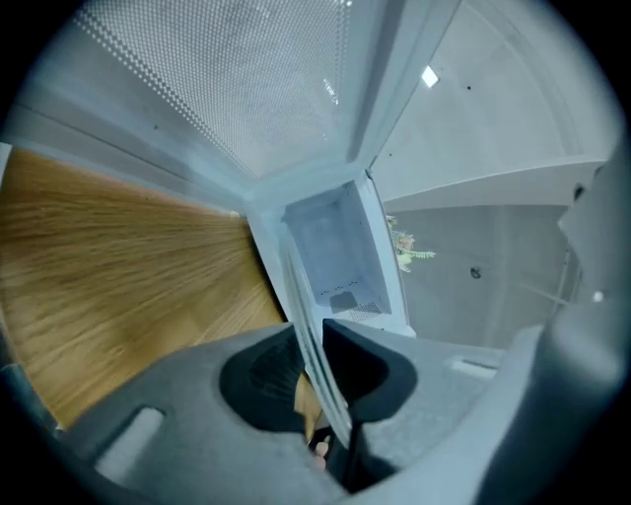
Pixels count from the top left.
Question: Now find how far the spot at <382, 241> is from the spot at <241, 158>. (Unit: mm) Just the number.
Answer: 241

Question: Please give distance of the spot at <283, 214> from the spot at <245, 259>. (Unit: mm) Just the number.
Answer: 185

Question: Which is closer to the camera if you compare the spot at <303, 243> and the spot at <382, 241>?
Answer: spot at <382, 241>

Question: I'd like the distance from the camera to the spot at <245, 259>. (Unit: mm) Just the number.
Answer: 237

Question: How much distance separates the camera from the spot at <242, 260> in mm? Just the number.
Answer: 226

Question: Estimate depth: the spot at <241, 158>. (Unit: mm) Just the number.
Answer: 123

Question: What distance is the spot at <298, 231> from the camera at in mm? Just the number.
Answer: 504

